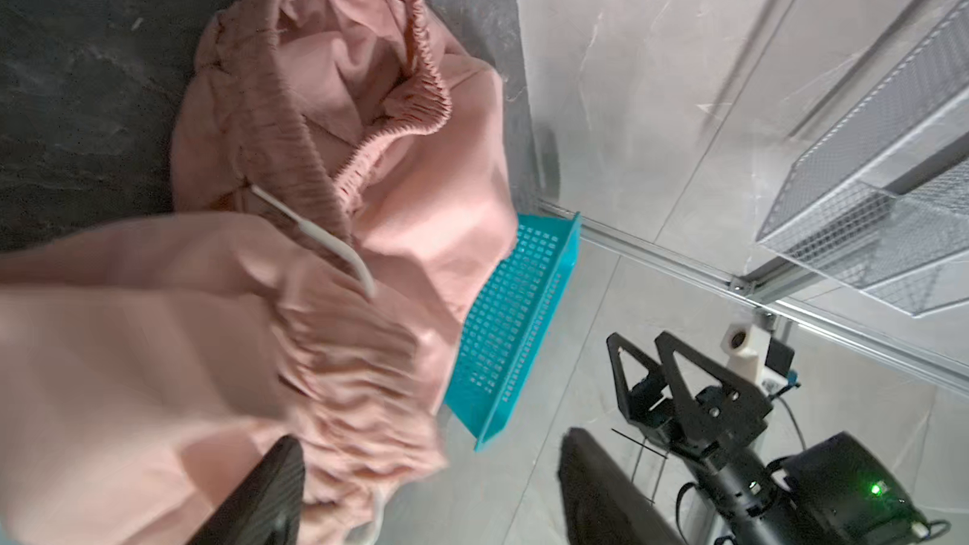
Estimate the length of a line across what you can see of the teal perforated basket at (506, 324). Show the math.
Real size ≈ 30.4 cm
Opposite edges: (464, 424), (552, 217)
Apparent size = √((552 - 464)² + (424 - 217)²) = 225 px
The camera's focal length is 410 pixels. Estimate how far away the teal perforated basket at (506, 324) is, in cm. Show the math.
Depth = focal length × real size / apparent size = 410 × 30.4 / 225 = 55.4 cm
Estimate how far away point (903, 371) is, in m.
0.662
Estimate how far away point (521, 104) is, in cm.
52.5
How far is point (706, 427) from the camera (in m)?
0.346
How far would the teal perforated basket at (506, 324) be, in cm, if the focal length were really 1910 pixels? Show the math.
Depth = focal length × real size / apparent size = 1910 × 30.4 / 225 = 258.1 cm
